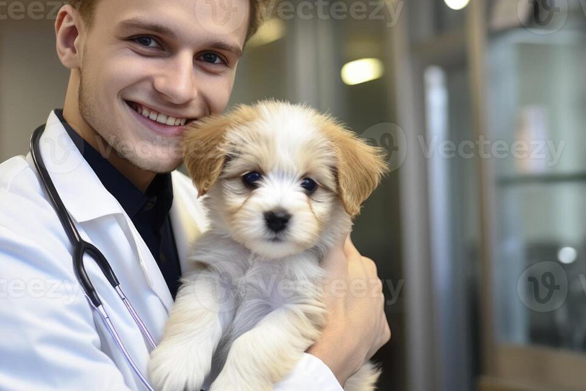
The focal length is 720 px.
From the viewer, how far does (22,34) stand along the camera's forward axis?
19.7 ft

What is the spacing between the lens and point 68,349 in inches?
46.5

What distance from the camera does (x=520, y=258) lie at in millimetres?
3343

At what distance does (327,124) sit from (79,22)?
638 millimetres

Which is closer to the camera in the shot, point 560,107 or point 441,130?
point 560,107

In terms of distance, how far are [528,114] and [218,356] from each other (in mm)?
2244

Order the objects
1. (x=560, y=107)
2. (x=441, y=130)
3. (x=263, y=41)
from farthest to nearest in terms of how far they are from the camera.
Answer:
(x=263, y=41) > (x=441, y=130) > (x=560, y=107)

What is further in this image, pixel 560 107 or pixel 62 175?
pixel 560 107

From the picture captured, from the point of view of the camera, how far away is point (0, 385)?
1.11m

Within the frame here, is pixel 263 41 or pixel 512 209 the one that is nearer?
pixel 512 209

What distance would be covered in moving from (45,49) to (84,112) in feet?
16.0

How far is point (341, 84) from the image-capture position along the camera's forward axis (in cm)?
509

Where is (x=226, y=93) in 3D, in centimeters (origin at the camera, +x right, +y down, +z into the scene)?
(-15, -24, 165)

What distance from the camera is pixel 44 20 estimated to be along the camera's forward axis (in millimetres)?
6053

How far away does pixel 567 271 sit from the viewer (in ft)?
10.4

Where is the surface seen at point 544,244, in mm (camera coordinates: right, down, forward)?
(1122, 219, 3270)

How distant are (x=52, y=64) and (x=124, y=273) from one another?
5071 millimetres

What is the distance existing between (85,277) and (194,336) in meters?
0.24

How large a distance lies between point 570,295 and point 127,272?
90.5 inches

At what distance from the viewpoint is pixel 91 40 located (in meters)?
1.57

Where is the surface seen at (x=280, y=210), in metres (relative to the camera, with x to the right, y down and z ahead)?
(-0.02, 0.03, 1.37)

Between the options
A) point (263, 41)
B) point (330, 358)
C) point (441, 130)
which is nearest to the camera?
point (330, 358)

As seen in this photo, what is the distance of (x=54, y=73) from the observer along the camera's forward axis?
6.02m
